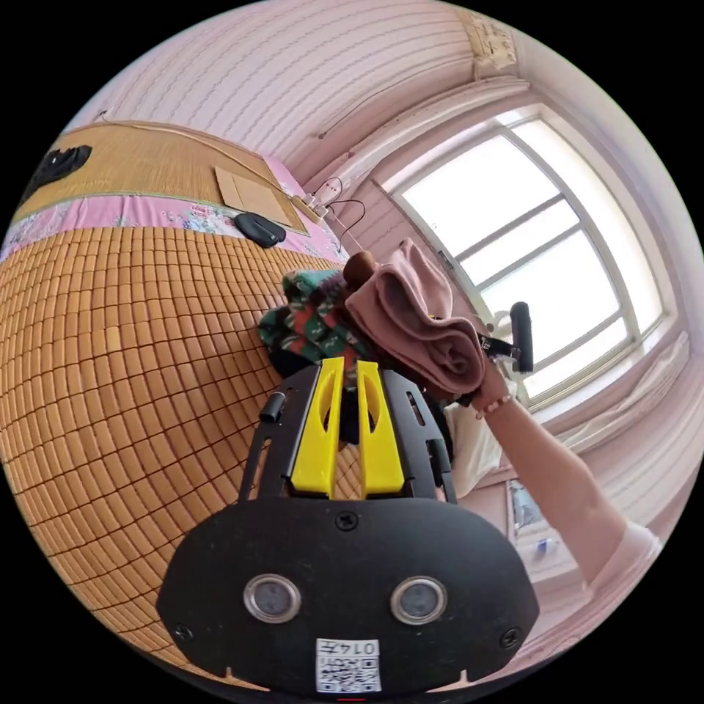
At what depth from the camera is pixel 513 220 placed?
0.991 metres

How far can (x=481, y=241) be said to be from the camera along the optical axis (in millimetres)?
1136

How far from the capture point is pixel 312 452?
6.9cm

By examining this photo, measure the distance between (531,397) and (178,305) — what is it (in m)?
1.819

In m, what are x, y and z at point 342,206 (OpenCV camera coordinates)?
(-0.098, -1.141, 1.297)

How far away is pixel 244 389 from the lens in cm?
27.1

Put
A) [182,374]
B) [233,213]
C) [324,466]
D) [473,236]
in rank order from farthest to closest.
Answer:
[473,236]
[233,213]
[182,374]
[324,466]

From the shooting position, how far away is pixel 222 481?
18.8cm

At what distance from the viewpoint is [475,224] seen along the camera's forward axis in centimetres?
113.3

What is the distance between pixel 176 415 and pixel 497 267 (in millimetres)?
1672

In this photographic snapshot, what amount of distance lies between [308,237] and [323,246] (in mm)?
75

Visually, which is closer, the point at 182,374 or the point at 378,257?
the point at 182,374

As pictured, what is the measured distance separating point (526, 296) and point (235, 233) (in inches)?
63.59

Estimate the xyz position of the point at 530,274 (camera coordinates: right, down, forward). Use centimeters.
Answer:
(119.7, -57.8, 103.6)

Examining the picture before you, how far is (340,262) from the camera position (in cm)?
78.2

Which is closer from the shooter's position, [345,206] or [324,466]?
[324,466]

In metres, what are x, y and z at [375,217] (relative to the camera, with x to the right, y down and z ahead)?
(0.142, -1.004, 1.262)

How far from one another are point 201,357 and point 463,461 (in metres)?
0.552

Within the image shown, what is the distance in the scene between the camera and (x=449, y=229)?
1.233 metres

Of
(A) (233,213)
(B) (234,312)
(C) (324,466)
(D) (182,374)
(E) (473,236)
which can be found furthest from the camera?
(E) (473,236)

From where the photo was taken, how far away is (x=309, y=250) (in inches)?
25.05

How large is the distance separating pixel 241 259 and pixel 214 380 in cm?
28.3

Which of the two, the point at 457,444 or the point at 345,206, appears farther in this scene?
the point at 345,206
